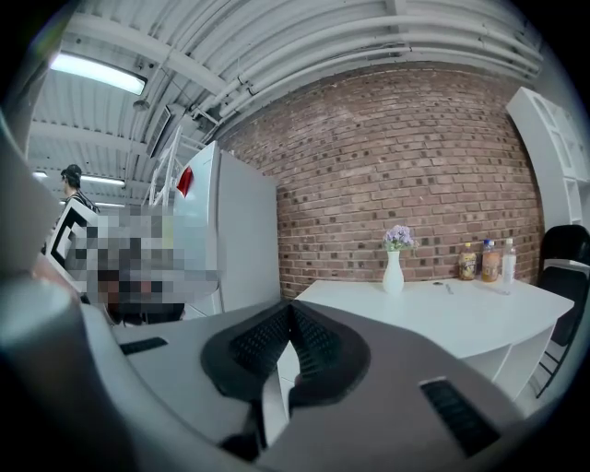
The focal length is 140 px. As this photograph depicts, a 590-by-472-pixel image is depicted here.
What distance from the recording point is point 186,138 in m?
0.878

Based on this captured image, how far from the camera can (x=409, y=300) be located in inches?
17.75

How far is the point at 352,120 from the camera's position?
80.6 cm

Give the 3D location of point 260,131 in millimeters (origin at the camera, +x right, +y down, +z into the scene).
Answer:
(-344, -1064, 1240)

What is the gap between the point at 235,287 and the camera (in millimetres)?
634

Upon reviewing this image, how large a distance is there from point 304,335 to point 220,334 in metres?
0.054

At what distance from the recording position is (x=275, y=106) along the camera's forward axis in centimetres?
116.5

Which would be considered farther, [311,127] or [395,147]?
[311,127]

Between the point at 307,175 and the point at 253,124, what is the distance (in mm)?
1030

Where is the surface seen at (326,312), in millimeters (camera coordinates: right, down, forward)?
(22, 51, 82)

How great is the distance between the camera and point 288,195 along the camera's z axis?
3.456 ft

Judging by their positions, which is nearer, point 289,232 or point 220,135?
point 289,232

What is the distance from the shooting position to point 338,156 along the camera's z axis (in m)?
0.865

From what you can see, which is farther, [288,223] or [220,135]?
[220,135]

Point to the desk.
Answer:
[434,318]

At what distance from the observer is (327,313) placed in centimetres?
7.9

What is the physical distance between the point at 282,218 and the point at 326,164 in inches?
20.36

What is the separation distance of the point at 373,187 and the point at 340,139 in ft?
1.406
